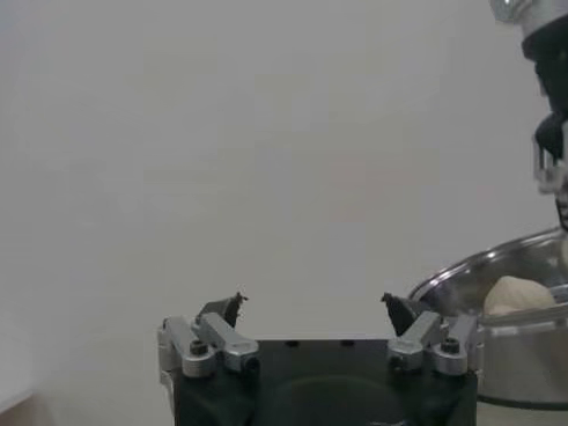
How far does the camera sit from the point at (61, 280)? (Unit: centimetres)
67.2cm

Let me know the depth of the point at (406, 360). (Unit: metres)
0.149m

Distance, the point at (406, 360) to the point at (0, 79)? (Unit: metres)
0.807m

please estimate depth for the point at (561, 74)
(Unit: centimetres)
28.3cm

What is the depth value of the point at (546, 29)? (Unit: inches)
11.1in

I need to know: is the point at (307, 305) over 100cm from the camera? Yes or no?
no

